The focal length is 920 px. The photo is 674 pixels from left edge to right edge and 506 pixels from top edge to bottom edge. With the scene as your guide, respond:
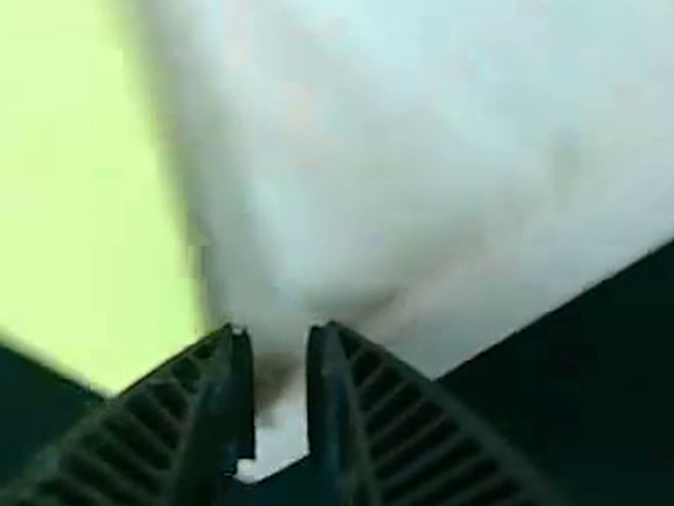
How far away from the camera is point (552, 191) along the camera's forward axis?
4.86 inches

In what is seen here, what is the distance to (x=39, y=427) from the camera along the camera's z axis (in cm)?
15.5

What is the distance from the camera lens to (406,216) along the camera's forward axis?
0.423 feet

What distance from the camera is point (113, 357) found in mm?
146

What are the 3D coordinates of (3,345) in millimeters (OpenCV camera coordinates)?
(-53, 15, 146)

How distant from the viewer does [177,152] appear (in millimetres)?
127

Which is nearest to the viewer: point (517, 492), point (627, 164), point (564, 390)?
point (517, 492)

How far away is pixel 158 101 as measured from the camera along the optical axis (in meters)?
0.123

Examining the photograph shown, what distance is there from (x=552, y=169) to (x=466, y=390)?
39mm

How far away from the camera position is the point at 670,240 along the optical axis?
12.4 centimetres

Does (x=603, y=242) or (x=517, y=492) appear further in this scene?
(x=603, y=242)

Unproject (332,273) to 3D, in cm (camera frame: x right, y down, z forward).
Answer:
(-0.1, 0.3, 13.6)

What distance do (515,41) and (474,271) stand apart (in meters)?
0.034

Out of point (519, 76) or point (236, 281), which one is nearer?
point (519, 76)

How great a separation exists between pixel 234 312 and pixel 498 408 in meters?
0.044

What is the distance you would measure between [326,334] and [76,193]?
0.133 ft

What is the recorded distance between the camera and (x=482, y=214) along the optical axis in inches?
5.00

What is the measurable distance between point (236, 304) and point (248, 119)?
0.031m

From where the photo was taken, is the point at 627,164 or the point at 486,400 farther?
the point at 486,400

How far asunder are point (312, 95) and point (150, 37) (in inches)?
0.86

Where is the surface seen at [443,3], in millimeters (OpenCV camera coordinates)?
(13, -30, 111)

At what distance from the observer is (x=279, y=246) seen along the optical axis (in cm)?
13.5

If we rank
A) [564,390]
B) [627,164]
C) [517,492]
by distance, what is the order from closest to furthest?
[517,492]
[627,164]
[564,390]
